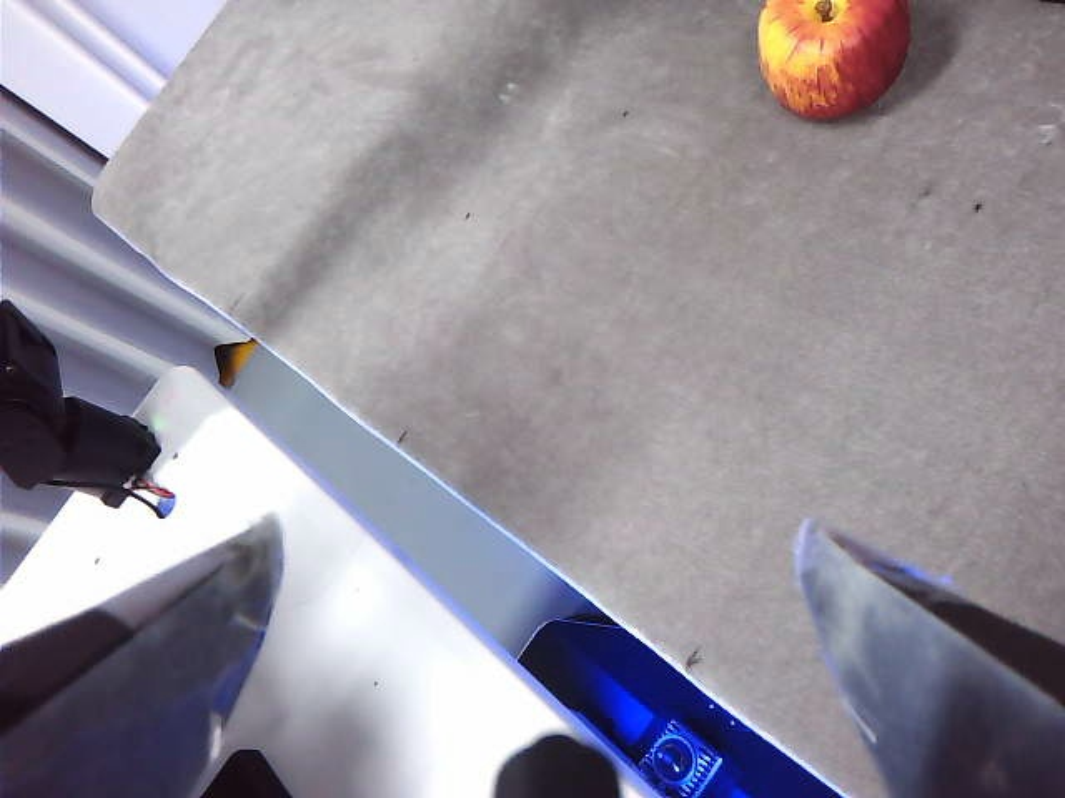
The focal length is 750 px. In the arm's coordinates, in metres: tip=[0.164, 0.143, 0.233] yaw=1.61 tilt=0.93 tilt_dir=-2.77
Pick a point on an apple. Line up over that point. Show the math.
Apple: at (829, 54)
Spot straight below the gripper: (760, 693)
Offset right in the image ≈ 0.079 m
Offset up in the image ≈ 0.271 m
Image right, in the arm's axes = (cos(yaw), sin(yaw)) = (cos(1.61), sin(1.61)) = (-0.039, 0.999)
Image up, in the arm's axes = (-sin(yaw), cos(yaw)) = (-0.999, -0.039)
Move = offset right × image right + offset up × image up = 0.079 × (-0.039, 0.999) + 0.271 × (-0.999, -0.039) = (-0.274, 0.068) m
New position = tip + move = (0.164, 0.143) + (-0.274, 0.068) = (-0.110, 0.211) m
Length of the move = √((-0.274)² + 0.068²) = 0.282 m
Lined up before the move (within 0.02 m)? 0.282 ≥ 0.02, so no
